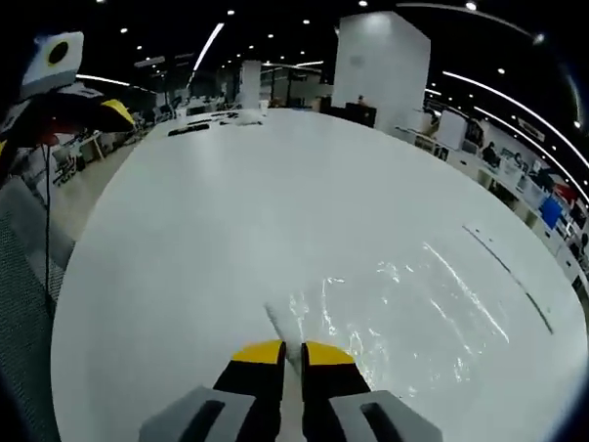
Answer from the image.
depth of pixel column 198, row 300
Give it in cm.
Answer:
around 13.6 centimetres
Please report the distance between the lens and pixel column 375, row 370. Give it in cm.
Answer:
around 10.3 centimetres
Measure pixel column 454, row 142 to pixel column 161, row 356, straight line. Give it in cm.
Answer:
around 246.0 centimetres
